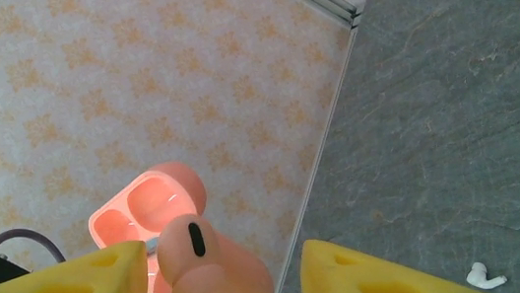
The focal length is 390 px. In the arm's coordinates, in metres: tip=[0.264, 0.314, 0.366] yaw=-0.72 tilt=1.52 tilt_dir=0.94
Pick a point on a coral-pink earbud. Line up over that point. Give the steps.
Coral-pink earbud: at (210, 280)
Spot straight below the gripper: (225, 258)
Gap right in the picture ≈ -0.004 m
Gap up in the picture ≈ -0.005 m
Picture right, in the arm's axes = (cos(yaw), sin(yaw)) = (cos(-0.72), sin(-0.72)) = (0.752, -0.659)
Picture up, in the arm's axes = (-sin(yaw), cos(yaw)) = (0.659, 0.752)
Move = gap right · picture right + gap up · picture up = -0.004 · (0.752, -0.659) + (-0.005) · (0.659, 0.752) = (-0.006, -0.001) m
Target = tip + move = (0.264, 0.314) + (-0.006, -0.001) = (0.258, 0.313) m
Length of the move = √((-0.006)² + (-0.001)²) = 0.006 m
Lined up already (within 0.02 m)? 0.006 < 0.02, so yes
